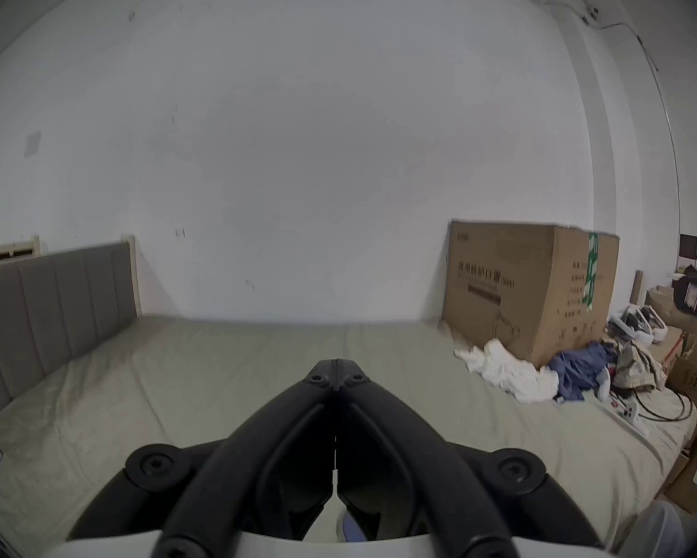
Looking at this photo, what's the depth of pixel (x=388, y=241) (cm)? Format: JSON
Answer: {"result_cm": 115.4}
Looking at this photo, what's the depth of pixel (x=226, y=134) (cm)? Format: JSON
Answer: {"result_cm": 92.9}
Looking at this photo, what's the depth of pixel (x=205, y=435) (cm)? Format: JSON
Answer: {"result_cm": 43.5}
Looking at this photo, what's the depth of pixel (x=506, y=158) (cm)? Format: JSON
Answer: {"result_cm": 116.8}
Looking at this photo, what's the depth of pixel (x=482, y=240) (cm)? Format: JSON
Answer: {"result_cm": 94.3}
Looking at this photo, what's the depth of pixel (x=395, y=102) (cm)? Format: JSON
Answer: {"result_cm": 101.8}
